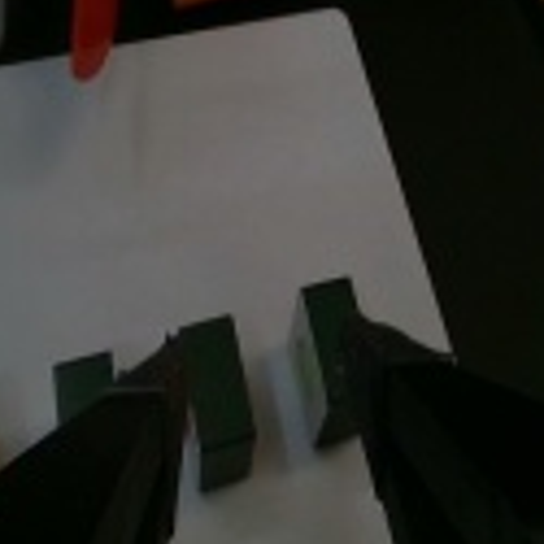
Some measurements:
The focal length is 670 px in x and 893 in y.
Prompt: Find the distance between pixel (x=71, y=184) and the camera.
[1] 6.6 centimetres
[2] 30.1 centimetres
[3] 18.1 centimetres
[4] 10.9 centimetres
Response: [2] 30.1 centimetres

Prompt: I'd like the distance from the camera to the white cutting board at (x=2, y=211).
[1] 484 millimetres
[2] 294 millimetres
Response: [2] 294 millimetres

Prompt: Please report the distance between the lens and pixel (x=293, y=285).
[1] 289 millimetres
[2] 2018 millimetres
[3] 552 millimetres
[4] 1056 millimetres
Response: [1] 289 millimetres

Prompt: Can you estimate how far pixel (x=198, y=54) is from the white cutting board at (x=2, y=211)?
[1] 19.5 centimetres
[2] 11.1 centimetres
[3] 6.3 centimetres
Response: [2] 11.1 centimetres

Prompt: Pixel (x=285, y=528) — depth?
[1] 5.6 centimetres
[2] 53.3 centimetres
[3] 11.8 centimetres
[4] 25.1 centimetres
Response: [4] 25.1 centimetres

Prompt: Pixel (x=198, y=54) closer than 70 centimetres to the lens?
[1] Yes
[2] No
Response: [1] Yes

